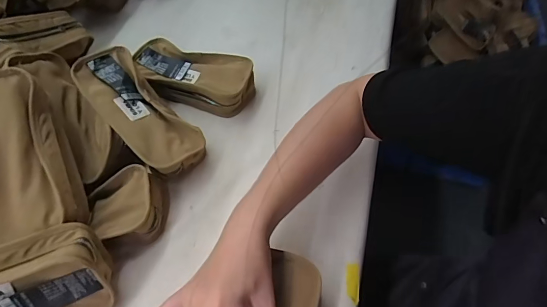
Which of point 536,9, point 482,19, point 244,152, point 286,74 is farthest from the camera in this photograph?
point 536,9

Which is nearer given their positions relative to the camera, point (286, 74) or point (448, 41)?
point (286, 74)

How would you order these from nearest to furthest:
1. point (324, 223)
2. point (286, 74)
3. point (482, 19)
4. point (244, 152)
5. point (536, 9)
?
point (324, 223)
point (244, 152)
point (286, 74)
point (482, 19)
point (536, 9)

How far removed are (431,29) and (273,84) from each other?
73.8 centimetres

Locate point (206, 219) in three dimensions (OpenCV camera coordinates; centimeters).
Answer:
(-7.9, 7.9, 44.8)

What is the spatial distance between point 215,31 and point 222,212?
0.52m

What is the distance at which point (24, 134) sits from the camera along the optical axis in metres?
0.40

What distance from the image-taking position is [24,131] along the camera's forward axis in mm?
395

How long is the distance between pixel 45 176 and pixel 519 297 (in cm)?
44.6

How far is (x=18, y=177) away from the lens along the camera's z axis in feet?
1.25

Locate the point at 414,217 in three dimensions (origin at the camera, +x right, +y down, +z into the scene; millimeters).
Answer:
(245, 111, 652)

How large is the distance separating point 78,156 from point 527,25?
120.0cm

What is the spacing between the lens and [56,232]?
0.36m

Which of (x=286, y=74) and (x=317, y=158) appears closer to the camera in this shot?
(x=317, y=158)

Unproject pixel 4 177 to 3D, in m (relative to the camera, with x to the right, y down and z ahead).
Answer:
(-0.269, 0.024, 0.376)

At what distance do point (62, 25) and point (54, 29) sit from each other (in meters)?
0.03

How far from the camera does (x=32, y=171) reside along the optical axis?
1.276ft

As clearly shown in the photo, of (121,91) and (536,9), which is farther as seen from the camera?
(536,9)

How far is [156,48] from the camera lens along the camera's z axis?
0.59 meters

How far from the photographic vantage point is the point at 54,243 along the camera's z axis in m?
0.36

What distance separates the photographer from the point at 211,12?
32.31 inches

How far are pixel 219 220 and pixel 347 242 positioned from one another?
0.15 m

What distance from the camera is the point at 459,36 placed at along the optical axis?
1.09 metres
